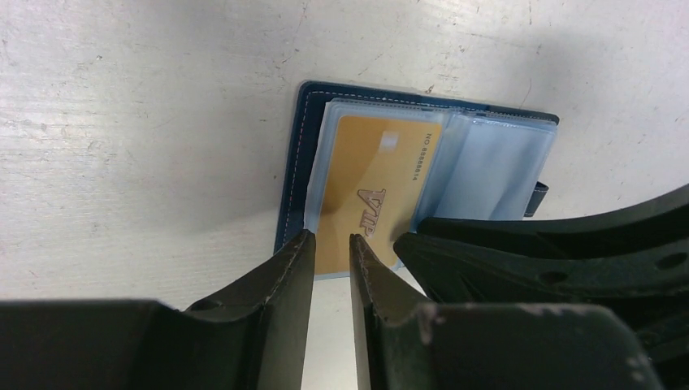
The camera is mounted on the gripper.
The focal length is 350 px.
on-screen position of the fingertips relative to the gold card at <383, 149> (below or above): below
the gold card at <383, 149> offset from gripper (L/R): 2.4 centimetres to the right
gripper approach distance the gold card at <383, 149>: 3.8 centimetres
